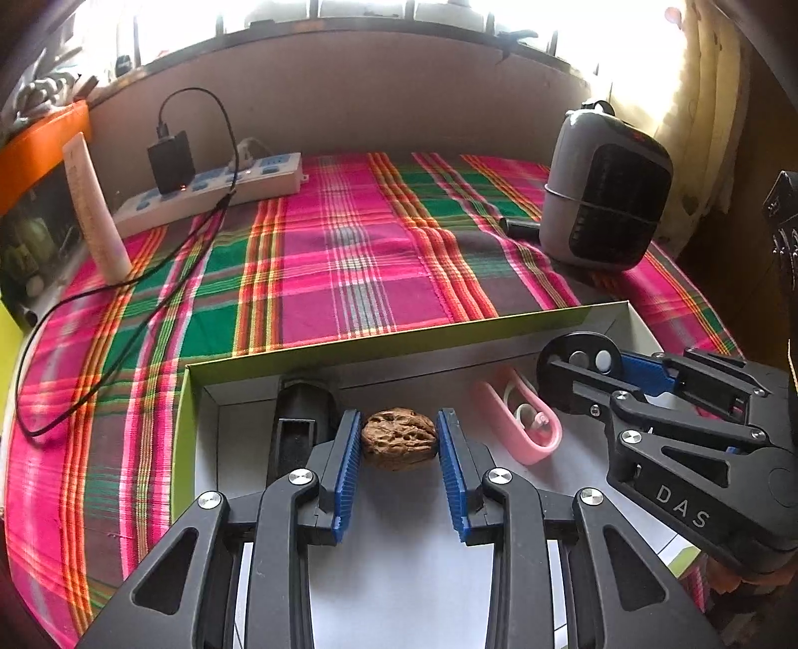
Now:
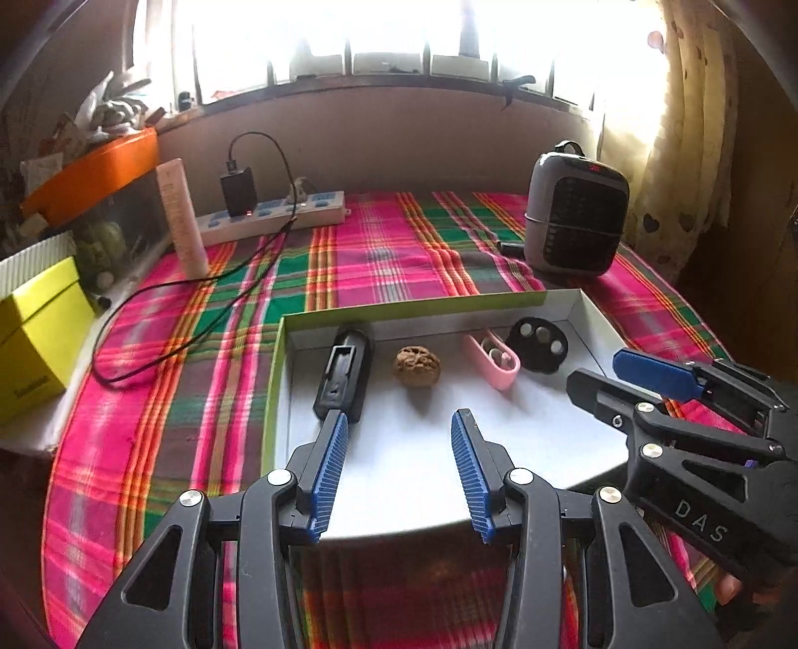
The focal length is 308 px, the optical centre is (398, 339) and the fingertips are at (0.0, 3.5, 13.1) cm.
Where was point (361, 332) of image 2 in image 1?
[319, 385]
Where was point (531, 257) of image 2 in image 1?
[550, 243]
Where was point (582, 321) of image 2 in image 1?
[625, 338]
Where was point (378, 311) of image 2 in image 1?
[342, 350]
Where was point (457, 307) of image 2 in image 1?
[462, 336]
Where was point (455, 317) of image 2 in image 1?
[460, 350]
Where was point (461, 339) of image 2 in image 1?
[472, 385]
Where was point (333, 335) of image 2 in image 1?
[275, 388]
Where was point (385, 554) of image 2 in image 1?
out of view
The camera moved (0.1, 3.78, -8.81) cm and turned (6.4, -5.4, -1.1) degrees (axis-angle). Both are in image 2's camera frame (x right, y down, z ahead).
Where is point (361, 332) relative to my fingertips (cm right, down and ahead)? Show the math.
In image 1: (319, 385)
Lens distortion: small
With the camera's turn undone = (319, 385) rotated by (-6.4, 5.4, 1.1) degrees = (347, 418)
Disparity in y = 418 - 332 = 86 px
Pixels from centre = 418 - 339 = 79 px
Depth = (focal length * move down - pixels from centre * move ahead) / disparity = (308 * 3.78 - 79 * (-8.81)) / 86 = (1164.24 - (-695.99)) / 86 = 1860.23 / 86 = 21.6 cm
Right of the camera = (x - centre x) * depth / focal length = (361 - 398) * 21.6 / 308 = -2.6 cm
Down from the camera = (y - centre y) * depth / focal length = (332 - 339) * 21.6 / 308 = -0.5 cm
Offset = (right, down, depth) - fingertips = (-2.6, -0.5, 21.6) - (0.0, 3.5, 13.1) = (-2.6, -4.0, 8.5) cm
Would the fingertips close on that exact spot? no
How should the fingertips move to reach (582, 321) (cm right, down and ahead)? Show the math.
In image 1: (625, 338)
Lens distortion: too large to triangulate
Depth: about 22.9 cm
Right of the camera: about 15.7 cm
Down from the camera: about -1.6 cm
Offset = (right, down, depth) - fingertips = (15.7, -1.6, 22.9) - (0.0, 3.5, 13.1) = (15.7, -5.1, 9.8) cm
Would the fingertips close on that exact spot? no
